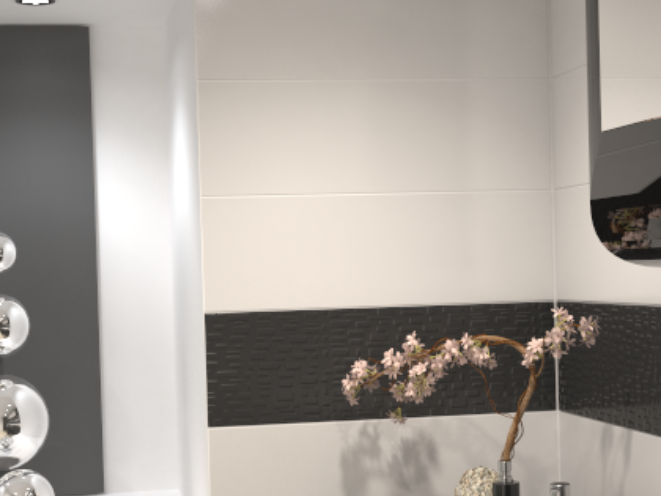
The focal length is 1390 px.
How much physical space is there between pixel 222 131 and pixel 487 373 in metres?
0.90

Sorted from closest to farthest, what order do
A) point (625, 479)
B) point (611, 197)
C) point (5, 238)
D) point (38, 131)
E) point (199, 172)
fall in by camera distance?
point (611, 197)
point (625, 479)
point (199, 172)
point (5, 238)
point (38, 131)

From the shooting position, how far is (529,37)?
3549 mm

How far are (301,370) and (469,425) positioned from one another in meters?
0.45

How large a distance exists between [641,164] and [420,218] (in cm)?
109

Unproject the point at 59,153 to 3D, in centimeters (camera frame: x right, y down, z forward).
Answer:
(-80, -28, 411)

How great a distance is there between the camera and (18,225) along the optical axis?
4086 millimetres

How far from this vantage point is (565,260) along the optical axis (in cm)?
348

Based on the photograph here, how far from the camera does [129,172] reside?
165 inches

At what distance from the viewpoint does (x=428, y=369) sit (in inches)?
137

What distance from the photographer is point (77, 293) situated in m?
4.12

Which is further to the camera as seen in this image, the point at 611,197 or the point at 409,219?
the point at 409,219

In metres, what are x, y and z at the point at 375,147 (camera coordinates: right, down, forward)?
(0.11, -0.25, 3.46)

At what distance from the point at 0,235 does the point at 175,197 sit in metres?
0.52

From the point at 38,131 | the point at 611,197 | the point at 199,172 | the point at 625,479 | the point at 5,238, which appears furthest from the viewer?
the point at 38,131

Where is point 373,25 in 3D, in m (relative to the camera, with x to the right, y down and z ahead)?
(0.11, -0.55, 3.47)

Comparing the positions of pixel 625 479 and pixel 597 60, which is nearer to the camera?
pixel 597 60

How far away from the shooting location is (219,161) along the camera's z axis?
3.38 meters

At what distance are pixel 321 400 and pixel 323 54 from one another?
850 mm

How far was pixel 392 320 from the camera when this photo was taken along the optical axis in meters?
3.46

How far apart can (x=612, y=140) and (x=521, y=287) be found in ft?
3.39

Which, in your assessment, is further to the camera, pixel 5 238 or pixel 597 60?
pixel 5 238

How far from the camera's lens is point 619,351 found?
316 centimetres
